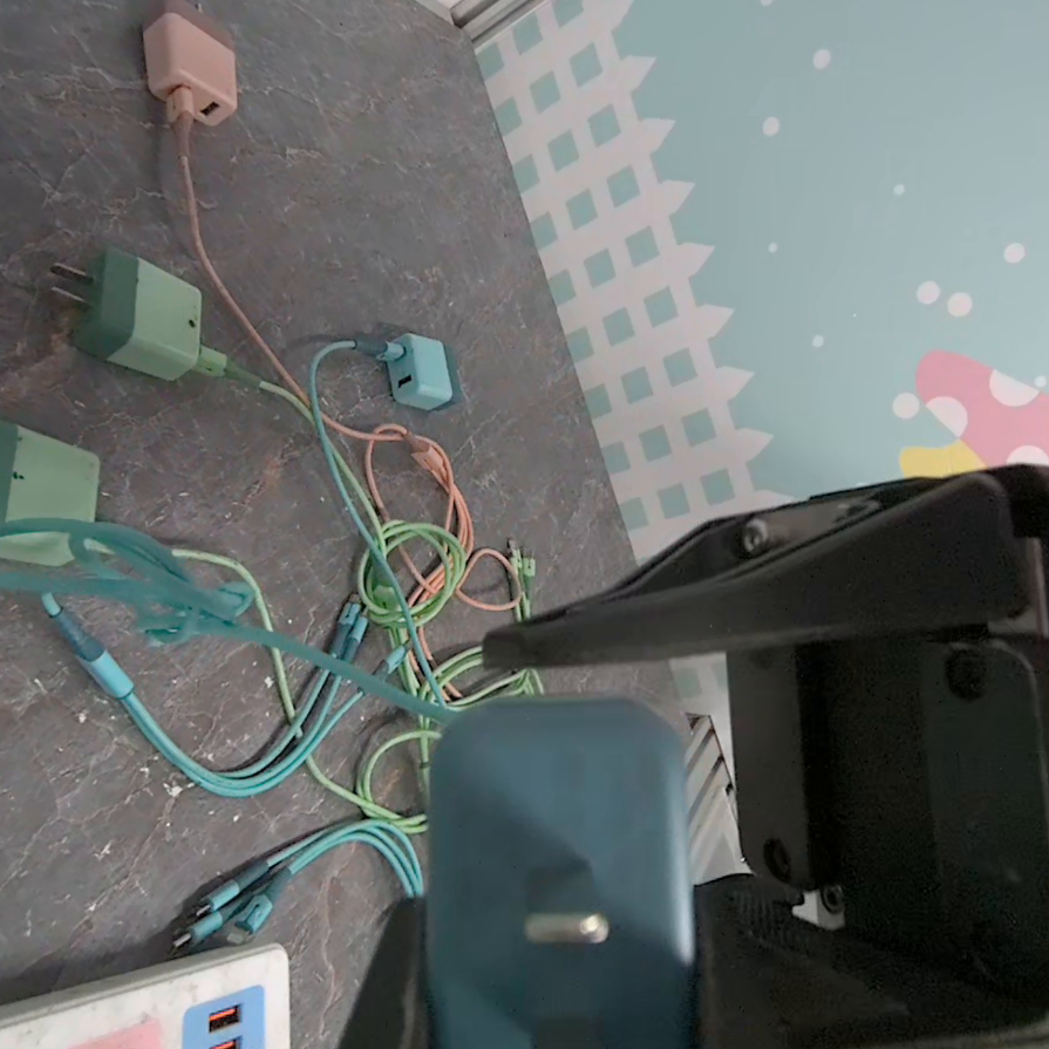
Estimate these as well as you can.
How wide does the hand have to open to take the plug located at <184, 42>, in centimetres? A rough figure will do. 4
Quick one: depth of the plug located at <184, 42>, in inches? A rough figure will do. 16
